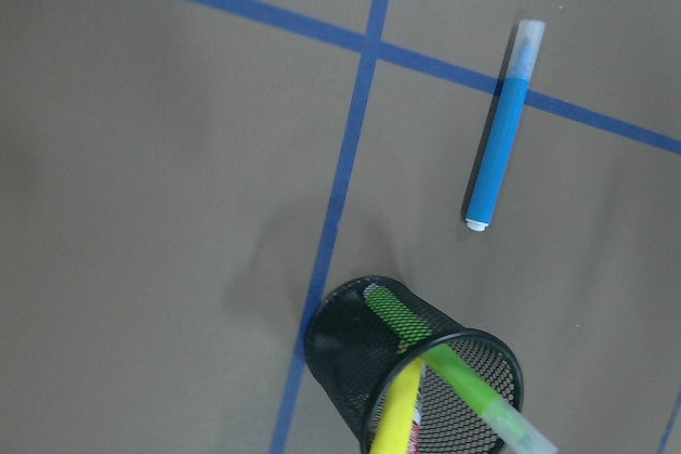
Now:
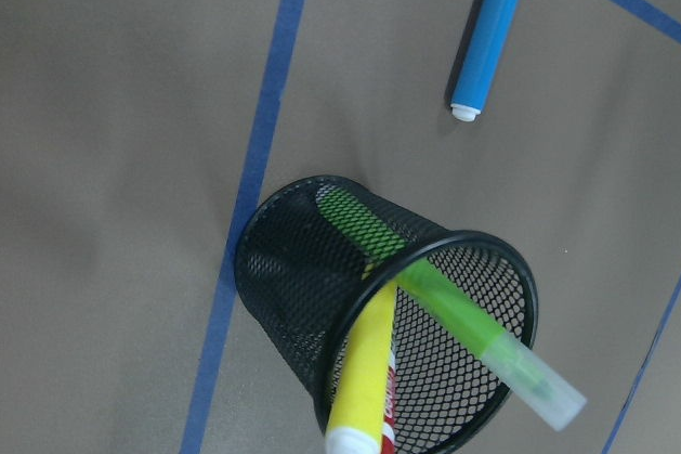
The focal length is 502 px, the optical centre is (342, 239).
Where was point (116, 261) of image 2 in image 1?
[224, 342]
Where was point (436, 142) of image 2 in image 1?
[456, 247]
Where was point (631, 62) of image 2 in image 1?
[622, 172]
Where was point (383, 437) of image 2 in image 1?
out of view
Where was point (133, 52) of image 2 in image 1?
[242, 205]
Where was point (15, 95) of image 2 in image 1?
[170, 238]
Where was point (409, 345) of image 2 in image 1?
[430, 407]
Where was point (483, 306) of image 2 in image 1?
[487, 378]
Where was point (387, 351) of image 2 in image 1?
[412, 410]
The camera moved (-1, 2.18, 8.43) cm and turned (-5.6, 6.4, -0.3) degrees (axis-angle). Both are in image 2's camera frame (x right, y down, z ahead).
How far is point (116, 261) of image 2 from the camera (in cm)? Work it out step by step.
In image 1: (224, 342)
Lens distortion: small
With the camera's turn undone = (224, 342) rotated by (5.6, -6.4, 0.3) degrees = (165, 293)
Shift in x = 165 - 116 = 49 px
Pixels from centre = 165 - 342 = -177 px
Depth = (focal length * move right - pixels from centre * move ahead) / shift = (502 * (-1) - (-177) * 8.43) / 49 = (-502 - (-1492.11)) / 49 = 990.11 / 49 = 20.2 cm
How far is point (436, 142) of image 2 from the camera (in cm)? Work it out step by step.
In image 1: (456, 247)
Lens distortion: small
With the camera's turn undone = (456, 247) rotated by (5.6, -6.4, 0.3) degrees = (399, 199)
Shift in y = 199 - 142 = 57 px
Pixels from centre = 199 - 239 = -40 px
Depth = (focal length * move down - pixels from centre * move ahead) / shift = (502 * 2.18 - (-40) * 8.43) / 57 = (1094.36 - (-337.2)) / 57 = 1431.56 / 57 = 25.1 cm
